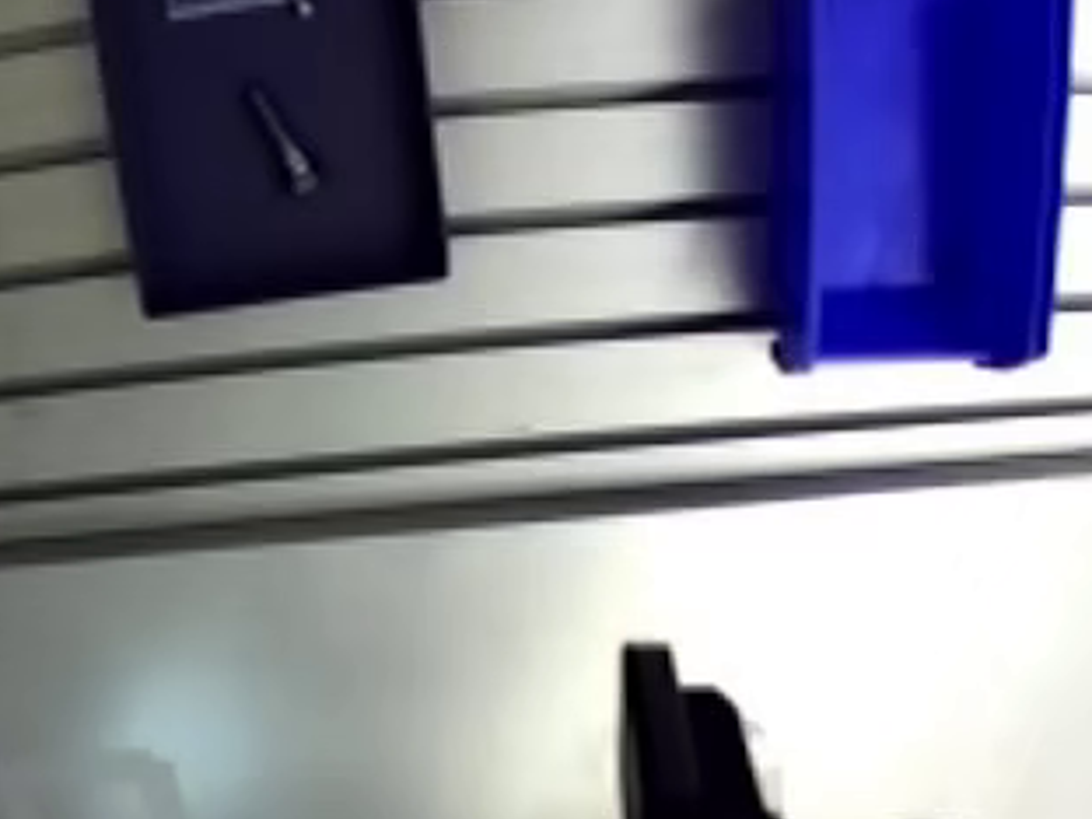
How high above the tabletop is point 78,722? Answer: 0.0 inches
